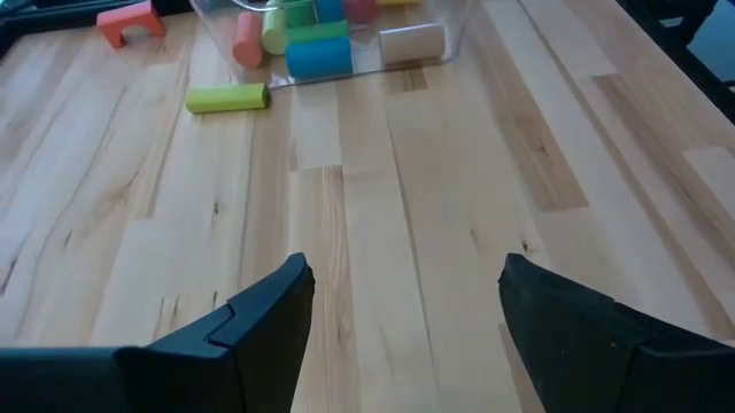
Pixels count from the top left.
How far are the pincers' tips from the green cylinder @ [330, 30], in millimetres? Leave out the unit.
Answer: 327
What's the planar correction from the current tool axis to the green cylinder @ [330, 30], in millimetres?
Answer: 52 to the left, 98 up
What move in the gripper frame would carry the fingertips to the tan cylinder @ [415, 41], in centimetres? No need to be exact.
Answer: 3 to the right, 9 up, 30 forward
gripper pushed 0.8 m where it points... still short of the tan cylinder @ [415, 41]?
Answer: no
